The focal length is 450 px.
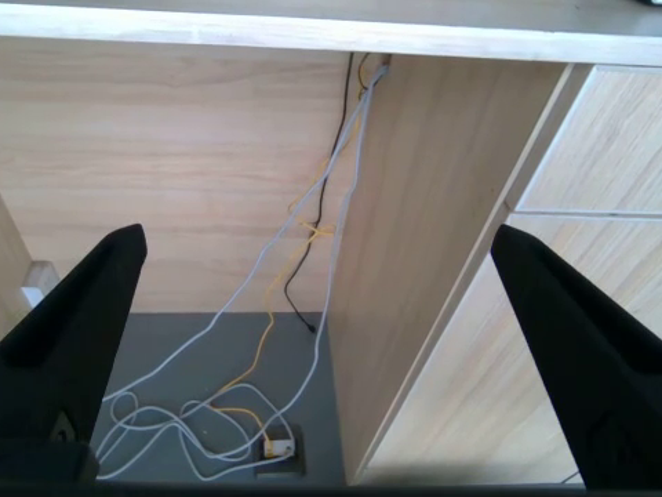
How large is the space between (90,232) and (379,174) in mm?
657

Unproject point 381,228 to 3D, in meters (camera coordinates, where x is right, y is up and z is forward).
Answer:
(0.081, 0.030, 0.758)

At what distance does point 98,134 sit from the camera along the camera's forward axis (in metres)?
0.830

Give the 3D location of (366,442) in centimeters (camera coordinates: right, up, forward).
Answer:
(6.2, -34.7, 82.9)

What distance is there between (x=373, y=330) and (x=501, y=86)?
1.576 feet

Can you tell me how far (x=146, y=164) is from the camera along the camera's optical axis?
88.7 centimetres

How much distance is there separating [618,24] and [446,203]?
23.4 centimetres

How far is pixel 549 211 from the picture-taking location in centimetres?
40.1

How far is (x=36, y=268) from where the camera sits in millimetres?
995

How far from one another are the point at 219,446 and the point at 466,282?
0.775 metres

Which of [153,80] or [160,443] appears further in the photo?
[160,443]

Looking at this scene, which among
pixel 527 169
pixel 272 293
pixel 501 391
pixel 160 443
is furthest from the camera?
pixel 272 293

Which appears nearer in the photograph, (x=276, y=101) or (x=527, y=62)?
(x=527, y=62)

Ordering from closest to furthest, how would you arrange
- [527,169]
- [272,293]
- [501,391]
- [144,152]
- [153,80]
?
[527,169]
[501,391]
[153,80]
[144,152]
[272,293]

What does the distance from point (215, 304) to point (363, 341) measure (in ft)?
1.649

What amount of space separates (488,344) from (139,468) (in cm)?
82.0

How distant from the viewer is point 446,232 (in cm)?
51.6

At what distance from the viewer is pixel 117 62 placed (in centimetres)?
74.6

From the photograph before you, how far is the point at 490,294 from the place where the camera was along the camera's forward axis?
1.575ft

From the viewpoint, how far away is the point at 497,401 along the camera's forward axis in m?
0.663

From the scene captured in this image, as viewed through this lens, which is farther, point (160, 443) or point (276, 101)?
point (160, 443)

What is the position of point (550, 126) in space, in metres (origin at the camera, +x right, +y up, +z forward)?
(0.156, 0.087, 0.349)

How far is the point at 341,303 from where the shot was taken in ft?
3.476
